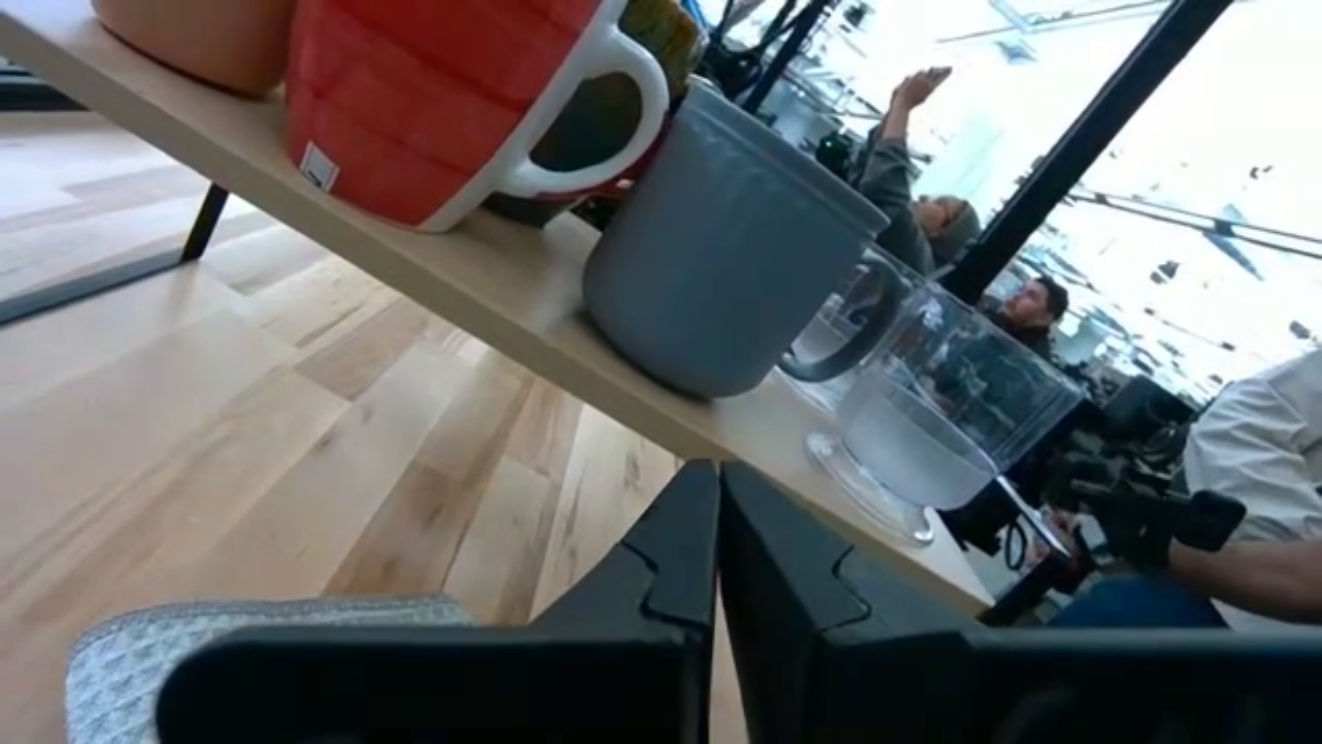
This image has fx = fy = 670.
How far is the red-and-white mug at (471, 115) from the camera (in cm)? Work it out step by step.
Real size ≈ 12.0 cm
Opposite edges: (290, 115), (662, 115)
Apparent size = 662 − 290 = 372 px
Depth = focal length × real size ÷ apparent size = 670 × 12.0 ÷ 372 = 21.6 cm
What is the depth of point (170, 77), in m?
0.21
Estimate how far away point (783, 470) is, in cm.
25.5
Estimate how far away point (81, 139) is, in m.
0.44
